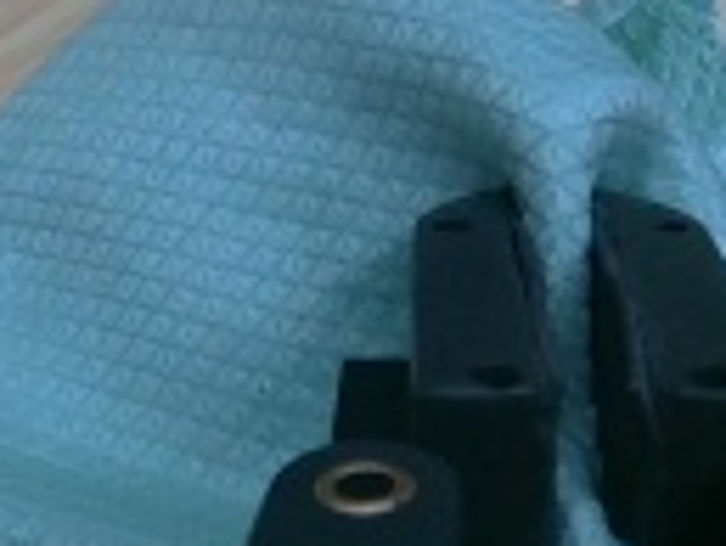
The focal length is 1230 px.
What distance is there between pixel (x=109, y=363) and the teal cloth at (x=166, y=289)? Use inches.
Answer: approx 0.4 in
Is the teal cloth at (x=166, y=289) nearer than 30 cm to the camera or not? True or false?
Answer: True.
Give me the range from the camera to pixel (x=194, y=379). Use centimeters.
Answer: 13.5 cm.
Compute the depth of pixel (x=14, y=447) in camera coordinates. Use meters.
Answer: 0.133 m or so.
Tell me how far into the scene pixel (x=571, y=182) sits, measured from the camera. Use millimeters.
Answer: Looks like 110 mm.
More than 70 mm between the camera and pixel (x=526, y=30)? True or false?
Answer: True.
